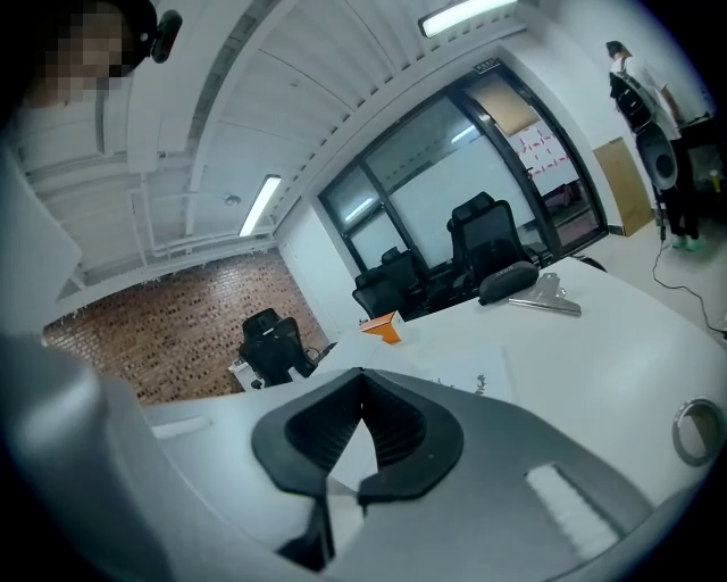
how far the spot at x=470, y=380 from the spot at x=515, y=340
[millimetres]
It's about 109mm.
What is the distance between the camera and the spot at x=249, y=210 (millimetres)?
About 1863mm.
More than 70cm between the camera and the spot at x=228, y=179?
yes
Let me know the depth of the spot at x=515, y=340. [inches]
Depth: 9.3in.
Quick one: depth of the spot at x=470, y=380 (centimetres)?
Estimated at 22.6cm.
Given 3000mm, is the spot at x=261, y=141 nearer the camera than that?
yes
